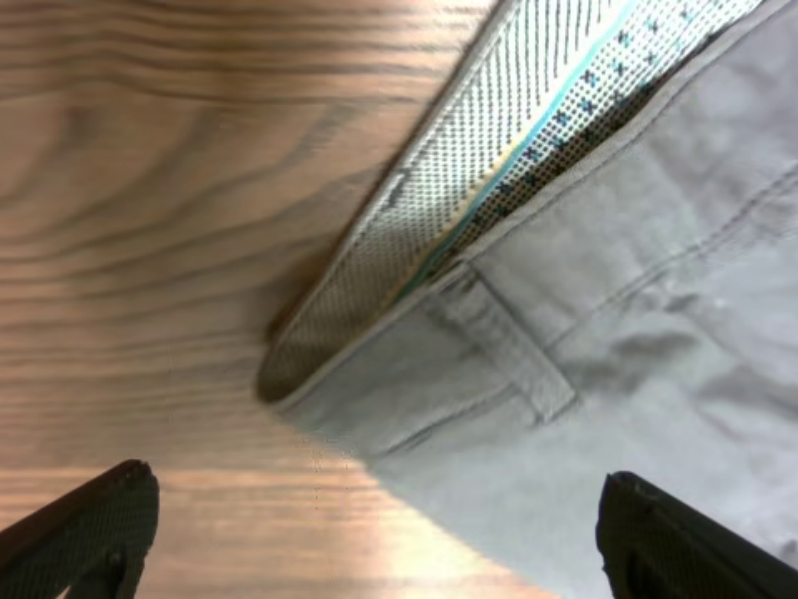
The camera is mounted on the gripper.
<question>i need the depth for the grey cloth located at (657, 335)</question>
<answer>The depth of the grey cloth located at (657, 335) is 16.2 centimetres.</answer>
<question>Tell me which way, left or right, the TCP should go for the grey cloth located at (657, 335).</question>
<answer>Compared with the jaws, the grey cloth located at (657, 335) is off to the right.</answer>
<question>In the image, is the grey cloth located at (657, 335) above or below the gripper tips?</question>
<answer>The grey cloth located at (657, 335) appears above the gripper tips in the image.</answer>
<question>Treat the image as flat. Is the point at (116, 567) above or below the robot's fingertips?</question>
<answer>In the image, the point at (116, 567) is below the robot's fingertips.</answer>
